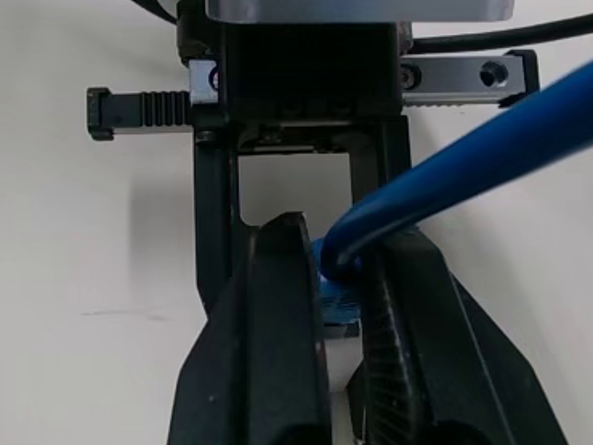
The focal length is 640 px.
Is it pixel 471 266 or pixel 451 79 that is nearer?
pixel 451 79

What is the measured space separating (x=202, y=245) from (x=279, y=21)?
61 mm

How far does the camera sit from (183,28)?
5.40 inches

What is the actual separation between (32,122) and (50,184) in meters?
0.03

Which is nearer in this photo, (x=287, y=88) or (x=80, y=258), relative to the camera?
(x=287, y=88)

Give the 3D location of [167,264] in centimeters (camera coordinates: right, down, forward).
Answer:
(-3.5, 1.2, 17.2)

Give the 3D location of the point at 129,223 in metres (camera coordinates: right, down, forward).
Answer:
(-0.048, 0.000, 0.179)

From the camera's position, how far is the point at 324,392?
64 millimetres

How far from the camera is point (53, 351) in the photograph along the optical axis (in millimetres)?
154

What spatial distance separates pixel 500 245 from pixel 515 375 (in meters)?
0.13

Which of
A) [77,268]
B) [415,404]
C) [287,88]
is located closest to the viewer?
[415,404]

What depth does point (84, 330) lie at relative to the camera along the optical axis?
0.16 metres

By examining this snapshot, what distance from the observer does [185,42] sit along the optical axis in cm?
13.8

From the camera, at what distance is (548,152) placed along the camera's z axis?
56 millimetres

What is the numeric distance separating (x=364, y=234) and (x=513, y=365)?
0.84 inches

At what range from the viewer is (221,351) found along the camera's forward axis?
0.07 m

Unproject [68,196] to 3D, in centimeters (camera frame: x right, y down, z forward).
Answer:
(-6.7, -0.8, 18.3)

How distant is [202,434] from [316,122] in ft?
0.26

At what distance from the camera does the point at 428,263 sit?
7.6 centimetres

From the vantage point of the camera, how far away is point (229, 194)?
13.5cm

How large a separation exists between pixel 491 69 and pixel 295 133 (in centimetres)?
4.8

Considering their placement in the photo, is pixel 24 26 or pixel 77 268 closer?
pixel 77 268

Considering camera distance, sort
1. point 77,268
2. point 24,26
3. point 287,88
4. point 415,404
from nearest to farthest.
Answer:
point 415,404 < point 287,88 < point 77,268 < point 24,26
